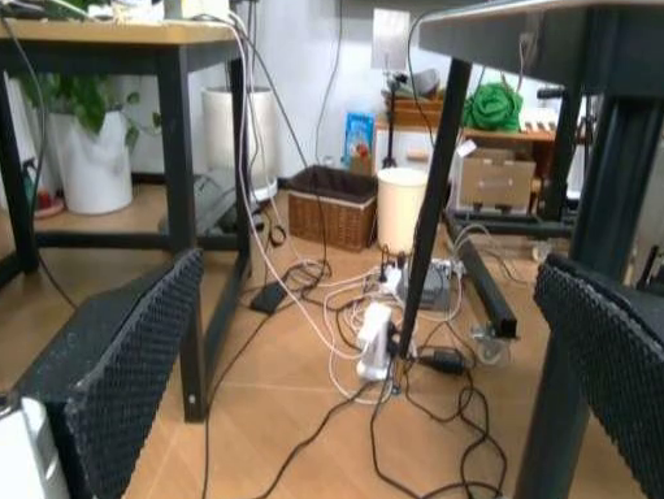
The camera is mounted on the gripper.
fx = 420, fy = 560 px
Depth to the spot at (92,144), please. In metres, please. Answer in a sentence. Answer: The spot at (92,144) sits about 2.17 meters away.
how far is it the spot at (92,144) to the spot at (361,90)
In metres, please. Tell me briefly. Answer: 1.50 meters or so.
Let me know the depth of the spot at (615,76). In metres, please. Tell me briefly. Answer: Close to 0.26 meters.
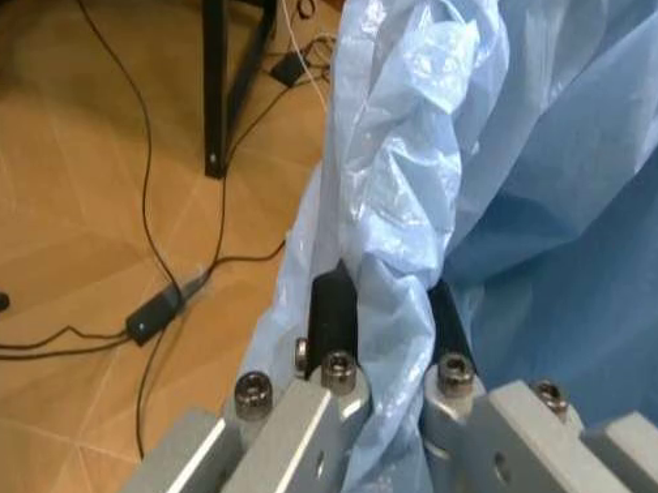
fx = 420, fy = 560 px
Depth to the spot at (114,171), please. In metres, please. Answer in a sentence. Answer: The spot at (114,171) sits about 1.20 meters away.
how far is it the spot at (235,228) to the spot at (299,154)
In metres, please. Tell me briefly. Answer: 0.33 meters or so.
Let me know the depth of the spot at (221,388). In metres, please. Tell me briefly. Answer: Close to 0.92 meters.
